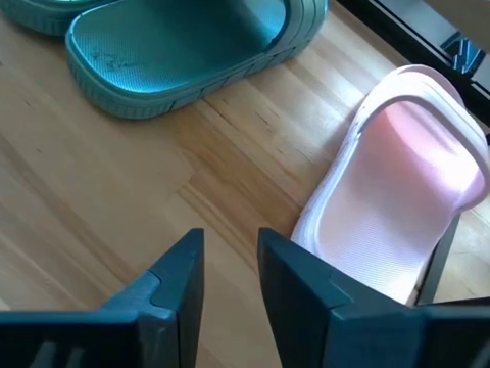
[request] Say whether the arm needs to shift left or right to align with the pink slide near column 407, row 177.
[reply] My answer: right.
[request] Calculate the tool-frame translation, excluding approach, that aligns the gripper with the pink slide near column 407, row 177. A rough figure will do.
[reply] To center the pink slide near column 407, row 177 on the tool axis, the gripper moves 15 cm right and 3 cm down.
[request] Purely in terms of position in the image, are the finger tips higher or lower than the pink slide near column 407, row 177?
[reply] The finger tips are lower in the image.
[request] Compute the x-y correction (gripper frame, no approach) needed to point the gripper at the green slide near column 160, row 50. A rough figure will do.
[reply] The sideways and vertical offset from the gripper's axis to the green slide near column 160, row 50 is 4 cm left and 6 cm up.
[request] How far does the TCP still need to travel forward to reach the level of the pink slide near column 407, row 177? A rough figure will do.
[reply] 15 cm along the approach axis.
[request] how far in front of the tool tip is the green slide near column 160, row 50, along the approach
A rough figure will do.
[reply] Approx. 14 cm.
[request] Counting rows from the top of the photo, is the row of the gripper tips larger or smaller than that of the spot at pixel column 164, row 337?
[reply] The row number is smaller for the gripper tips.
